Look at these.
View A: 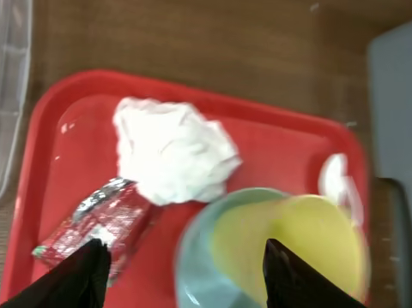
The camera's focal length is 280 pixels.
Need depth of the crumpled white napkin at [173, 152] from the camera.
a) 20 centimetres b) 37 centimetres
a) 20 centimetres
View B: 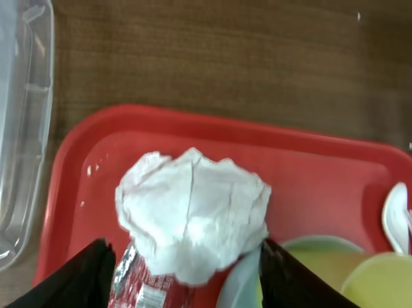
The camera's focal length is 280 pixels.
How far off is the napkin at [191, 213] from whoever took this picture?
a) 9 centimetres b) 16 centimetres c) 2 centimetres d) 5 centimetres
b) 16 centimetres
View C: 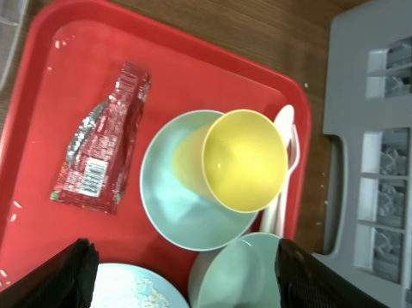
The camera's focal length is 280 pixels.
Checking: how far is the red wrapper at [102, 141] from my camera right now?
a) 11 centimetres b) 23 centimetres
b) 23 centimetres
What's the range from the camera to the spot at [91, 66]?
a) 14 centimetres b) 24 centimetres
b) 24 centimetres
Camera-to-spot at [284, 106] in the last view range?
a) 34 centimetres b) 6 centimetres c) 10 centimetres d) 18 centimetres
a) 34 centimetres
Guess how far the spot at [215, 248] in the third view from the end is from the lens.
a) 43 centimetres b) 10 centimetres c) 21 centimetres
c) 21 centimetres
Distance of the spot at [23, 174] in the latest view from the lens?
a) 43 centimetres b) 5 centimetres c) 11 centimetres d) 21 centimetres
d) 21 centimetres
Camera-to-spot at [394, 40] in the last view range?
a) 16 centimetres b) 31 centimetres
b) 31 centimetres
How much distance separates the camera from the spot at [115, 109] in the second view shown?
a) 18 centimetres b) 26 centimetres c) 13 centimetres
a) 18 centimetres
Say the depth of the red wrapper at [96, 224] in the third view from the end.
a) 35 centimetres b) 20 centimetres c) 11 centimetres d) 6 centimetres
b) 20 centimetres
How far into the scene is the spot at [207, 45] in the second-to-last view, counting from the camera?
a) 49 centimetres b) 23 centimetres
b) 23 centimetres
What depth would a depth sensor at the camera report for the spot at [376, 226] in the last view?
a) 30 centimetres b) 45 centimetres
a) 30 centimetres
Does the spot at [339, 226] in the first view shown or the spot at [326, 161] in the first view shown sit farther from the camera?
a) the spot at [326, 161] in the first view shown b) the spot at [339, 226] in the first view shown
a) the spot at [326, 161] in the first view shown
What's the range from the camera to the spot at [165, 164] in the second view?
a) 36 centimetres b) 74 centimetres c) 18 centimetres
c) 18 centimetres
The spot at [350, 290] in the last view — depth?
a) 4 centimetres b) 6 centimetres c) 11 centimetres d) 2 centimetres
b) 6 centimetres
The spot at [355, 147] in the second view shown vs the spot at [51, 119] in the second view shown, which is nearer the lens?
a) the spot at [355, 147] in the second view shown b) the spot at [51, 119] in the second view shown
b) the spot at [51, 119] in the second view shown
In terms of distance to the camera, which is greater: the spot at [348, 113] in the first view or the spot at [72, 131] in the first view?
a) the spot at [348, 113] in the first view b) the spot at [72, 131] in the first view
a) the spot at [348, 113] in the first view
